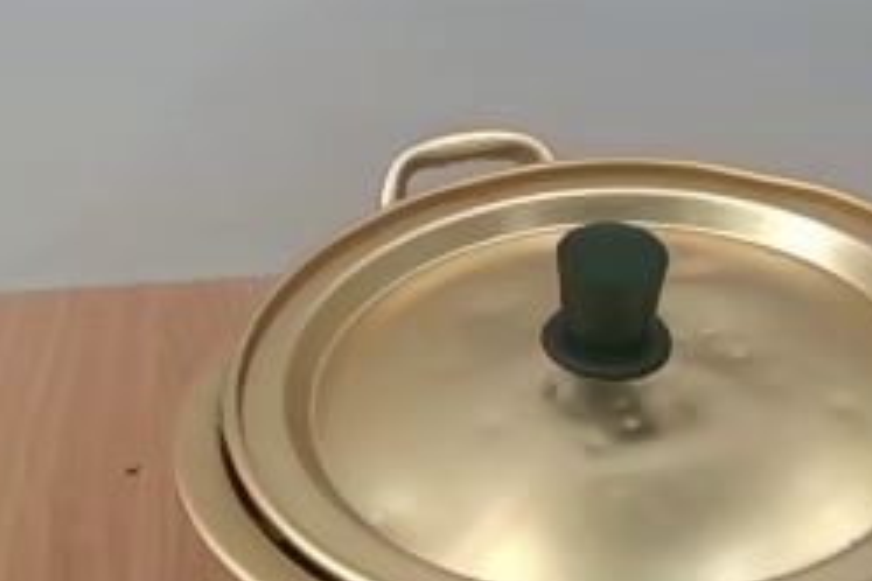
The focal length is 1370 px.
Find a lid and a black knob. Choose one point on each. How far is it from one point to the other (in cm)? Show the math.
Lid: at (576, 400), depth ≈ 27.9 cm
Black knob: at (607, 337), depth ≈ 27.8 cm
Gap in the image plane ≈ 1.4 cm
Depth gap = 27.9 − 27.8 = 0.1 cm
Total distance = √(gap in the image plane² + depth gap²) = √(1.4² + 0.1²) = 1.4 cm
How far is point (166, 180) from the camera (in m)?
0.472
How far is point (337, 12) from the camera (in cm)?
44.8
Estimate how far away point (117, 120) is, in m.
0.460
